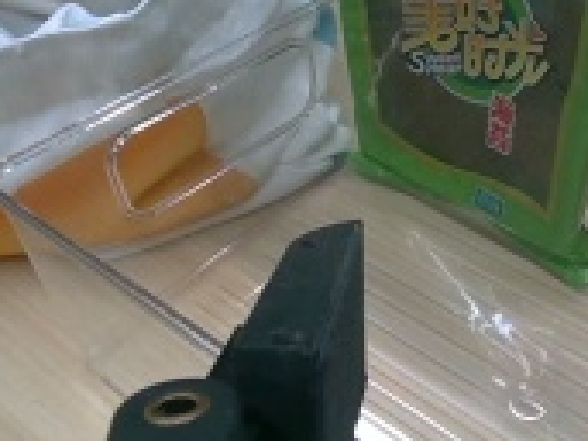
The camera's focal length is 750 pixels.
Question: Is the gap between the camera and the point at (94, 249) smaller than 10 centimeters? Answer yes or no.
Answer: No

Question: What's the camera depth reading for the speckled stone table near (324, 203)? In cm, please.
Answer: No speckled stone table in view

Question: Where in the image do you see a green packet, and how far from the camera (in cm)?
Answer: (496, 46), 22.6 centimeters

